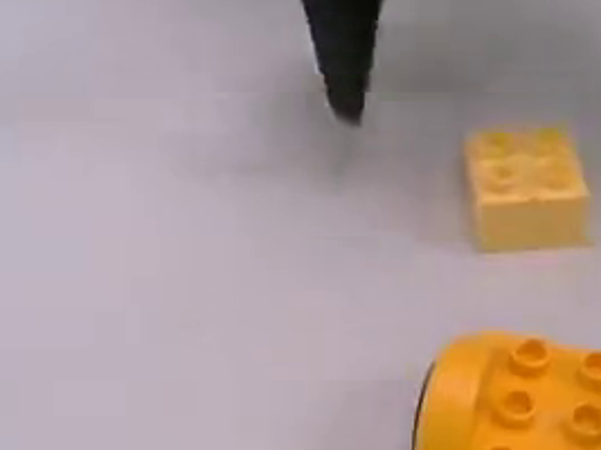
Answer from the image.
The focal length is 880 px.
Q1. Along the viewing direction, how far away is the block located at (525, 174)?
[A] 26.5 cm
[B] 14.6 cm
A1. A

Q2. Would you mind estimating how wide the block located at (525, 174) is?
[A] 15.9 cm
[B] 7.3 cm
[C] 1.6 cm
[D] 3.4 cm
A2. D

